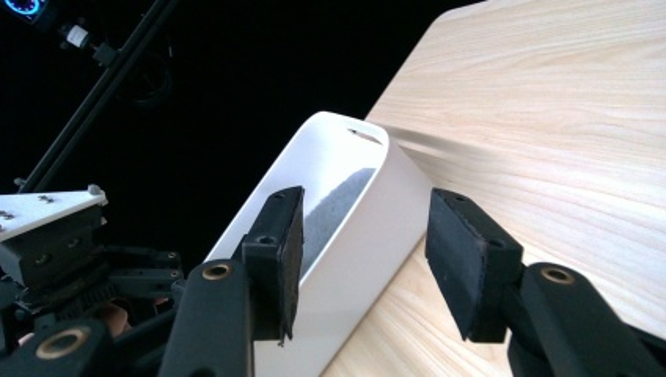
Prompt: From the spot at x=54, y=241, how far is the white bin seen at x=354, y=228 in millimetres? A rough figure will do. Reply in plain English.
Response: A string stretched from the spot at x=54, y=241 to the white bin seen at x=354, y=228 would measure 202 millimeters.

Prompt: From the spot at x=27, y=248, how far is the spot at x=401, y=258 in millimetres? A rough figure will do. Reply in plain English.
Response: A string stretched from the spot at x=27, y=248 to the spot at x=401, y=258 would measure 273 millimeters.

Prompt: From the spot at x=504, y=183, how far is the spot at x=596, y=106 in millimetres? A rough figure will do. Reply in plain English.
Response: A string stretched from the spot at x=504, y=183 to the spot at x=596, y=106 would measure 89 millimeters.

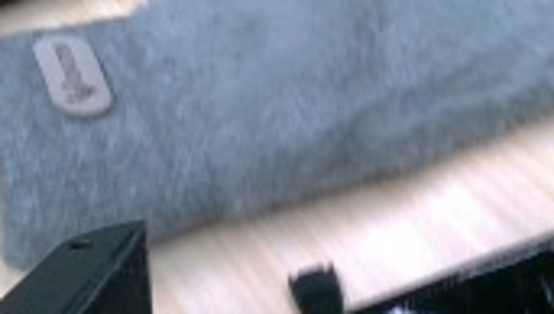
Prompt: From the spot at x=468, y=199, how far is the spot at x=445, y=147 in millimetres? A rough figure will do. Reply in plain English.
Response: A string stretched from the spot at x=468, y=199 to the spot at x=445, y=147 would measure 18 millimeters.

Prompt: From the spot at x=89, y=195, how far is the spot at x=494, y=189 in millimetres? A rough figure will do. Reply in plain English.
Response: A string stretched from the spot at x=89, y=195 to the spot at x=494, y=189 would measure 121 millimeters.

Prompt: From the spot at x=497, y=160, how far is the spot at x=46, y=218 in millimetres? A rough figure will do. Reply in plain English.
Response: A string stretched from the spot at x=497, y=160 to the spot at x=46, y=218 would measure 137 millimeters.

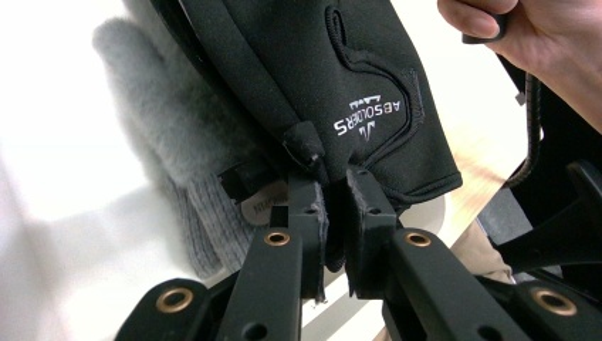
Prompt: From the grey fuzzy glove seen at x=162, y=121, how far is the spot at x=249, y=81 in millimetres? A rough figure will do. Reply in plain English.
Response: A string stretched from the grey fuzzy glove seen at x=162, y=121 to the spot at x=249, y=81 would measure 86 millimeters.

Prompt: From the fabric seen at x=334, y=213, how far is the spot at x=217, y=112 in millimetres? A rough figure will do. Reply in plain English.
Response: A string stretched from the fabric seen at x=334, y=213 to the spot at x=217, y=112 would measure 92 millimeters.

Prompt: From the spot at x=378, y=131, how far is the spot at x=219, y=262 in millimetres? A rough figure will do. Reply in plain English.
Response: A string stretched from the spot at x=378, y=131 to the spot at x=219, y=262 would measure 125 millimeters.

